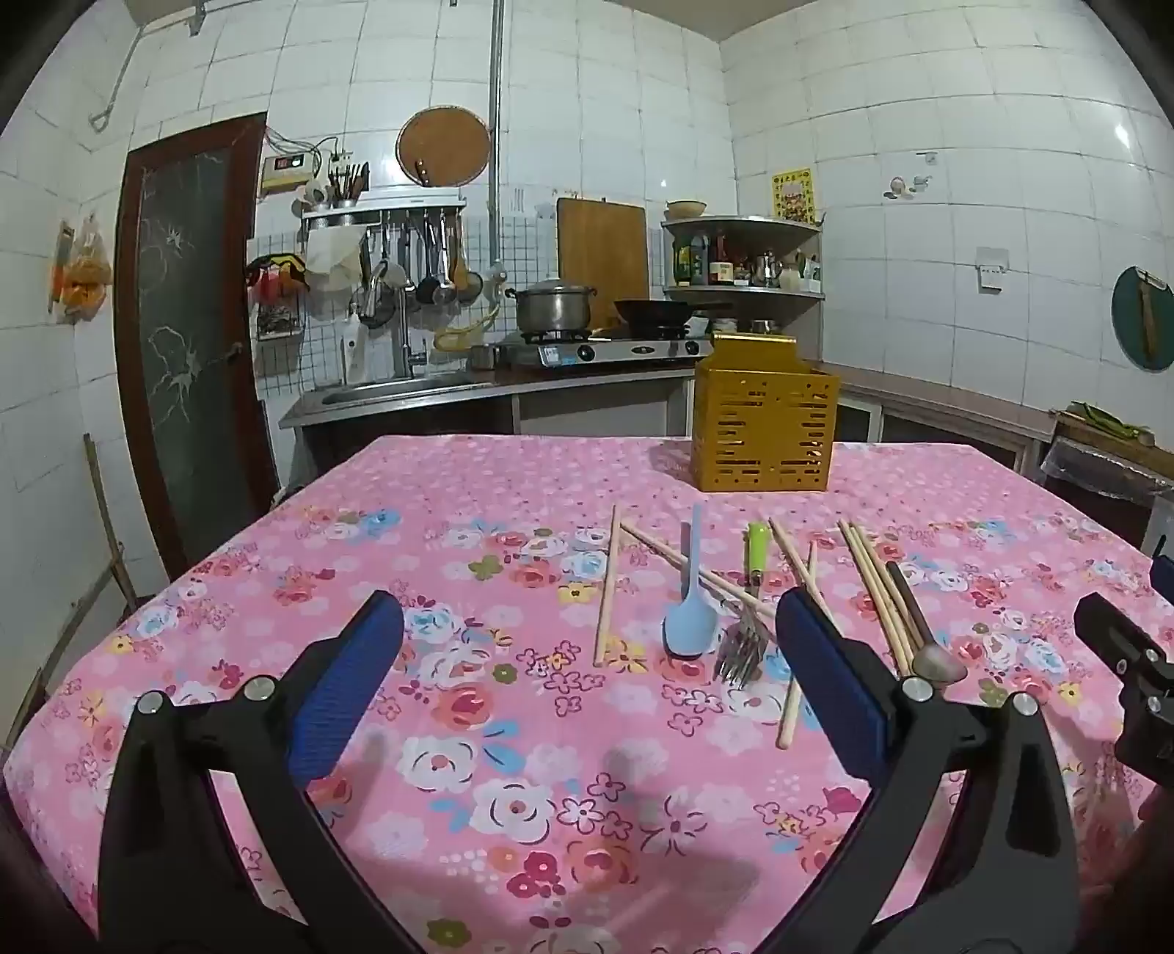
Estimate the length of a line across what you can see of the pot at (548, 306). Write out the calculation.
Real span ≈ 23.3 cm
Opposite edges: (517, 308), (589, 303)
Span in pixels = sqrt((589 - 517)^2 + (308 - 303)^2) = 72 px
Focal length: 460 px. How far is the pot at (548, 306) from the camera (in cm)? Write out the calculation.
Depth = focal length * real span / span in pixels = 460 * 23.3 / 72 = 148.9 cm
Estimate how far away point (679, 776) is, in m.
0.160
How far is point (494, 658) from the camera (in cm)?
23.7
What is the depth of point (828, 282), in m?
1.729
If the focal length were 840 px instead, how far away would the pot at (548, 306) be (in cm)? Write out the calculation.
Depth = focal length * real span / span in pixels = 840 * 23.3 / 72 = 271.8 cm
